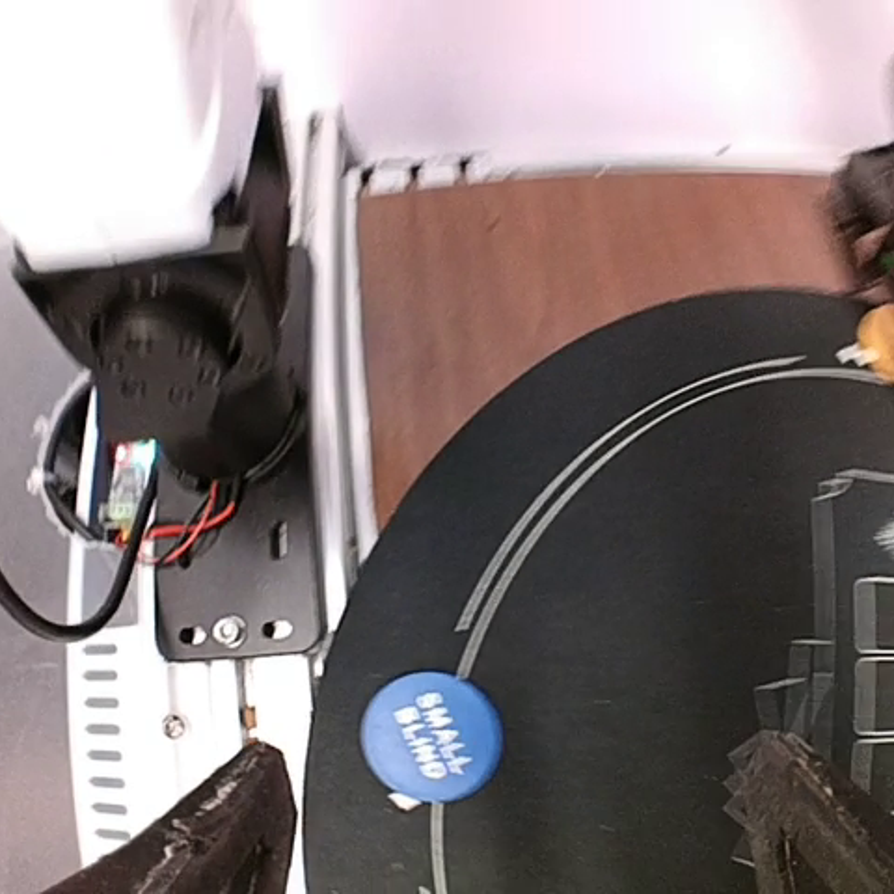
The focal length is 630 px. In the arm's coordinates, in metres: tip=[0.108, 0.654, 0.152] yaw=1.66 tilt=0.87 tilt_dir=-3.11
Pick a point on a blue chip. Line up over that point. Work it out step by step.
Blue chip: at (431, 725)
Where the gripper would land: (498, 755)
Offset right in the image ≈ -0.023 m
Offset up in the image ≈ 0.011 m
Image right, in the arm's axes = (cos(yaw), sin(yaw)) = (cos(1.66), sin(1.66)) = (-0.089, 0.996)
Image up, in the arm's axes = (-sin(yaw), cos(yaw)) = (-0.996, -0.089)
Move = offset right · image right + offset up · image up = -0.023 · (-0.089, 0.996) + 0.011 · (-0.996, -0.089) = (-0.009, -0.024) m
Goal = tip + move = (0.108, 0.654) + (-0.009, -0.024) = (0.099, 0.630) m
Distance to move = √((-0.009)² + (-0.024)²) = 0.026 m
Lined up before the move (within 0.02 m)? 0.026 ≥ 0.02, so no
